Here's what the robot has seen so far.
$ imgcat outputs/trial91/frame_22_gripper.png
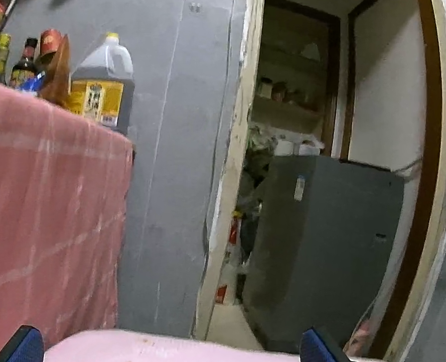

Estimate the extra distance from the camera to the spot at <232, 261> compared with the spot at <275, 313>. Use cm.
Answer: 48.8 centimetres.
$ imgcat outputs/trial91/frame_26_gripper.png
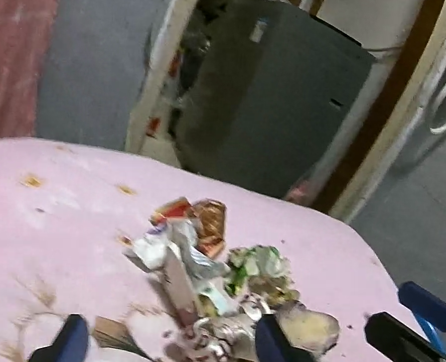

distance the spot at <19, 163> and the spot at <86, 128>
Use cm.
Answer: 46.3 centimetres.
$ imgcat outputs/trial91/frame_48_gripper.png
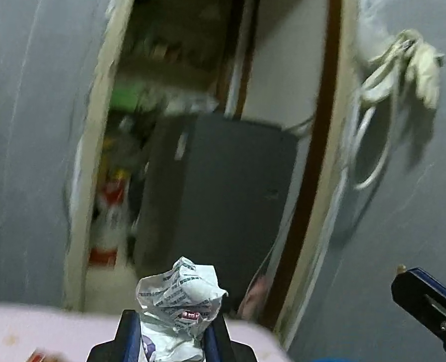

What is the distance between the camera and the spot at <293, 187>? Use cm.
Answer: 133.5 centimetres.
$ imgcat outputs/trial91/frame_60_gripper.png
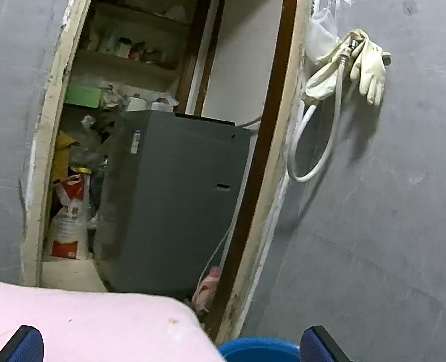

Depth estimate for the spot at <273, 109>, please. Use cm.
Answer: 105.5 centimetres.
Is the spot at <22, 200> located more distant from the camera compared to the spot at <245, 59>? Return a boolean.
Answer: False
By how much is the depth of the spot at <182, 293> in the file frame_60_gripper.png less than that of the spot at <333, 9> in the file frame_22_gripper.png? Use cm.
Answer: 58.4 centimetres.
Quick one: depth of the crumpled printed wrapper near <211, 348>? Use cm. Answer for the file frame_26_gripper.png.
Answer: 11.5 centimetres.
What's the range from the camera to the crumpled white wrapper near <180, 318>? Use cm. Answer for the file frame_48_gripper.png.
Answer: 10.7 centimetres.
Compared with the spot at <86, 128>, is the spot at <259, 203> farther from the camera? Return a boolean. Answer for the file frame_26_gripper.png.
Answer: False
